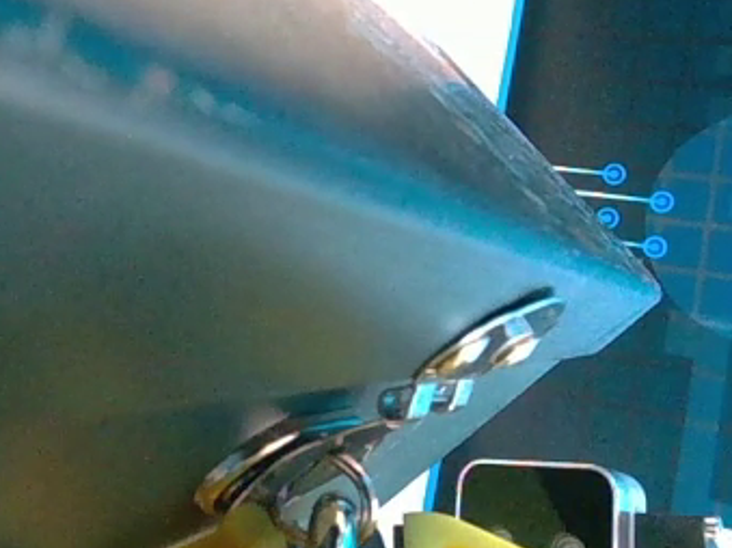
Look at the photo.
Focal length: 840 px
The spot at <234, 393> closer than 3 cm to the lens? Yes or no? No
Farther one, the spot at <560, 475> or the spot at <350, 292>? spot at <560, 475>
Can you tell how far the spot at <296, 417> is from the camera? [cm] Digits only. 7.4
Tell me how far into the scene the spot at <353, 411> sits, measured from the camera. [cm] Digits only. 8.1
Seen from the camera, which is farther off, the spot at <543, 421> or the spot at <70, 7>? spot at <543, 421>
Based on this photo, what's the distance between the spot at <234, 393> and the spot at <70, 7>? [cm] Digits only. 3.5
